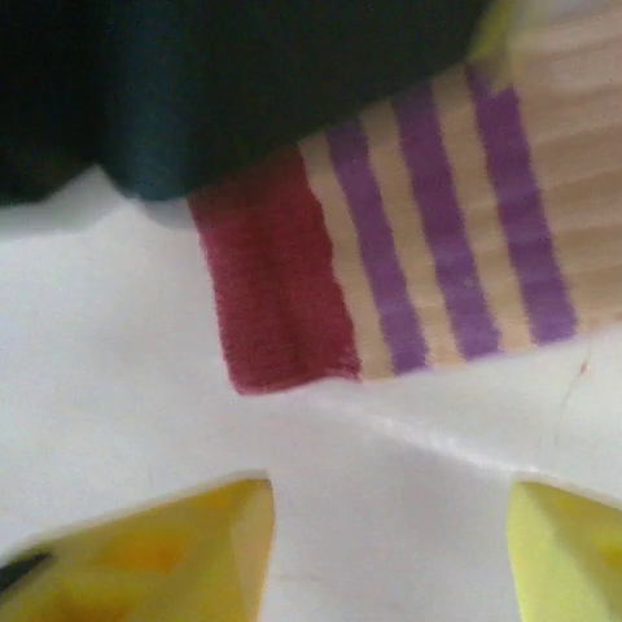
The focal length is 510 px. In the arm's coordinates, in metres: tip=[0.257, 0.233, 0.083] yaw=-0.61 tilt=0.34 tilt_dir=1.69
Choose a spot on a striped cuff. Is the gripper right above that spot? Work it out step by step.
Striped cuff: pixel (410, 259)
Where the gripper would land: (437, 372)
Gap right in the image ≈ -0.009 m
Gap up in the image ≈ 0.035 m
Image right, in the arm's axes = (cos(yaw), sin(yaw)) = (cos(-0.61), sin(-0.61)) = (0.820, -0.573)
Image up, in the arm's axes = (-sin(yaw), cos(yaw)) = (0.573, 0.820)
Move = gap right × image right + gap up × image up = -0.009 × (0.820, -0.573) + 0.035 × (0.573, 0.820) = (0.013, 0.034) m
Target = tip + move = (0.257, 0.233) + (0.013, 0.034) = (0.270, 0.267) m
Distance to move = √(0.013² + 0.034²) = 0.036 m
Lined up (within 0.02 m)? 0.036 ≥ 0.02, so no
